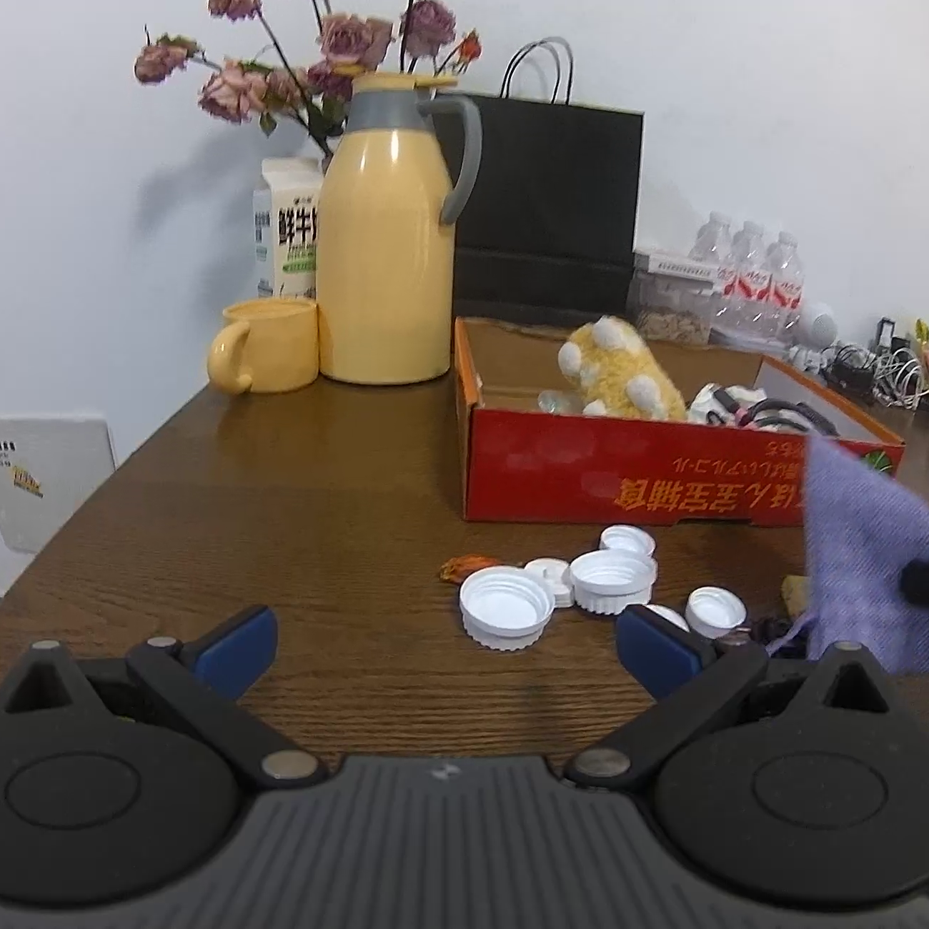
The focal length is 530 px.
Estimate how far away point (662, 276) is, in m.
0.567
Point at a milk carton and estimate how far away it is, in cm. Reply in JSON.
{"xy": [286, 195], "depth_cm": 49.9}
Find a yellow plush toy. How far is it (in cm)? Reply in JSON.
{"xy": [615, 372], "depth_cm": 29.8}
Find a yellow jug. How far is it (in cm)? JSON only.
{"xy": [389, 204], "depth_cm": 43.7}
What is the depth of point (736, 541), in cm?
29.9
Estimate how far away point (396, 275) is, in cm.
46.8
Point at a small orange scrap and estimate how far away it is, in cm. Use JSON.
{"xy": [464, 566], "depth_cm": 25.6}
